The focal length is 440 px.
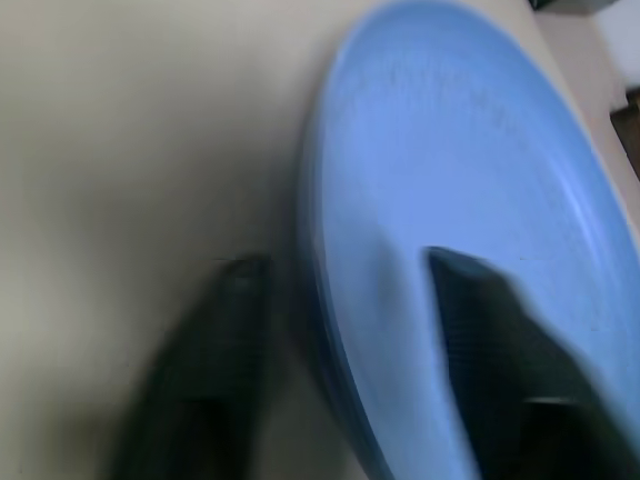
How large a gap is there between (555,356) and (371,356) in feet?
0.145

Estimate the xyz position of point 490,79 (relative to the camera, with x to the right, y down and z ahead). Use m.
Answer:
(0.075, -0.071, 0.197)

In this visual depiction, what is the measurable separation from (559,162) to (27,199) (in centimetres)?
22.5

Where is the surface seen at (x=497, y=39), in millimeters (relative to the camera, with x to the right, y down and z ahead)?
(76, -86, 191)

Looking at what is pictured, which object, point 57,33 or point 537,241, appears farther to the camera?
point 537,241

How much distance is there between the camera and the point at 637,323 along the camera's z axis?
208 millimetres

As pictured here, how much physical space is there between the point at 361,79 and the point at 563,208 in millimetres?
138

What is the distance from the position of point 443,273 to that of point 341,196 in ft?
0.143

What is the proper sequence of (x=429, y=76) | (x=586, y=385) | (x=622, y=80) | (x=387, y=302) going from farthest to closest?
(x=622, y=80), (x=429, y=76), (x=387, y=302), (x=586, y=385)

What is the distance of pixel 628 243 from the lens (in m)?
0.219

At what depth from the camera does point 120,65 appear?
10.2cm

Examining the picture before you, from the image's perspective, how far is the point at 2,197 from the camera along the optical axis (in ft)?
0.261

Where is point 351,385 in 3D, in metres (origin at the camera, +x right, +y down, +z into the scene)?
(0.006, 0.027, 0.082)

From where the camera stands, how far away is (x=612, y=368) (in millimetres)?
202

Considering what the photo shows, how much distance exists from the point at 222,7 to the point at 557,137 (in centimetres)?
17.2

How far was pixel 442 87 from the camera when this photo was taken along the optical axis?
178 millimetres

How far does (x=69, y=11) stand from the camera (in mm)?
98

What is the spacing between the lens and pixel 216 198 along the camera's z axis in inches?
4.20

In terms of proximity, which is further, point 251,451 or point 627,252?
point 627,252

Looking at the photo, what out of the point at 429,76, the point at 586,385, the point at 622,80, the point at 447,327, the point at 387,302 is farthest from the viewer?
the point at 622,80

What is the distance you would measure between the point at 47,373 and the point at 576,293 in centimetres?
22.0

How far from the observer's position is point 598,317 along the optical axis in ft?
0.702

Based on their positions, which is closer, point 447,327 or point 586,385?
point 586,385
